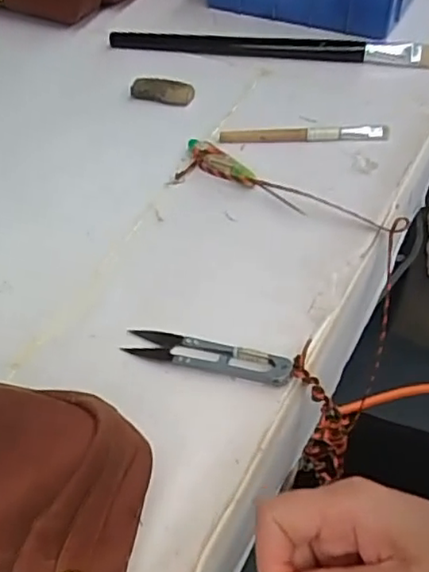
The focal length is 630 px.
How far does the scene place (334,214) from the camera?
0.453 metres

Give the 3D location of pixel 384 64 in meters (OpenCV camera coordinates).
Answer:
(0.148, -0.191, 0.580)

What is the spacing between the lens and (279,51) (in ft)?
1.956

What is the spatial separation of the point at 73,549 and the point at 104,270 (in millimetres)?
215

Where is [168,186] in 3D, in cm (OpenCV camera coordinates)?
(-3.5, -7.3, 48.7)

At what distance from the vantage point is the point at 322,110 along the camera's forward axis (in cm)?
53.3

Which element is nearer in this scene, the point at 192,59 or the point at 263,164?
the point at 263,164

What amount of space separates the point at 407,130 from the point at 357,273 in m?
0.162

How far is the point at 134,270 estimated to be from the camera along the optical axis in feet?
1.421

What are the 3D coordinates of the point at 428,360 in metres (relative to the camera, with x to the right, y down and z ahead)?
(0.436, 0.155, 1.291)

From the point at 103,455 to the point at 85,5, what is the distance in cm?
56.8

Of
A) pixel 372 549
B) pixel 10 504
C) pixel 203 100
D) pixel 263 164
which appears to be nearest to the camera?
pixel 10 504

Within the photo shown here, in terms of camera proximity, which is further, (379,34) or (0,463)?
(379,34)

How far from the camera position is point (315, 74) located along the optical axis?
58.1 cm

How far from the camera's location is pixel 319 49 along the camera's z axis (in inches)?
23.15

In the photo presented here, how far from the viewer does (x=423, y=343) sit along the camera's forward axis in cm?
127.0

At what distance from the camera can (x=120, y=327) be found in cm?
39.9

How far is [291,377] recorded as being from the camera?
0.361 meters

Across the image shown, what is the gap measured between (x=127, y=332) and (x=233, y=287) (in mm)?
78

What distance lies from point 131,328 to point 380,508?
19.3cm

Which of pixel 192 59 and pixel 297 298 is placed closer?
pixel 297 298

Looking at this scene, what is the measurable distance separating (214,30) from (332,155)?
0.197m

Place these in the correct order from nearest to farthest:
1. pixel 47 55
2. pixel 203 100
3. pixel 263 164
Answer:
pixel 263 164 < pixel 203 100 < pixel 47 55
